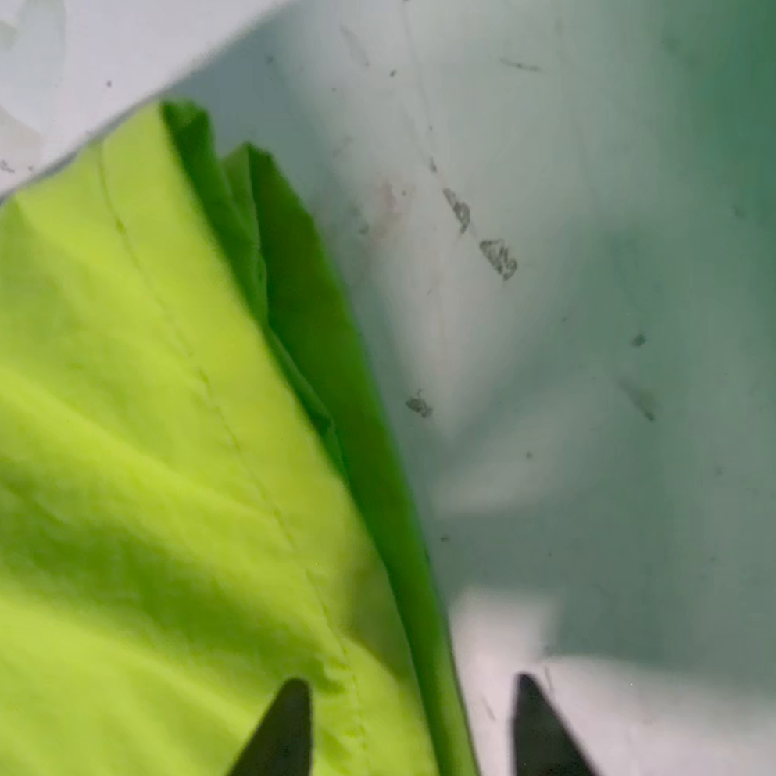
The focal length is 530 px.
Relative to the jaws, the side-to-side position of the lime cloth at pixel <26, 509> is 3 in to the left.
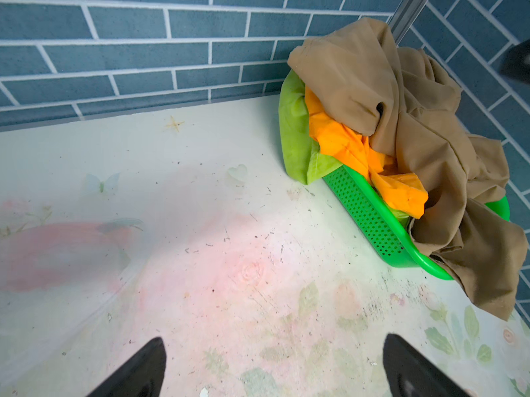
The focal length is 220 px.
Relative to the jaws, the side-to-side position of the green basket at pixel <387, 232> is 7 in to the right.
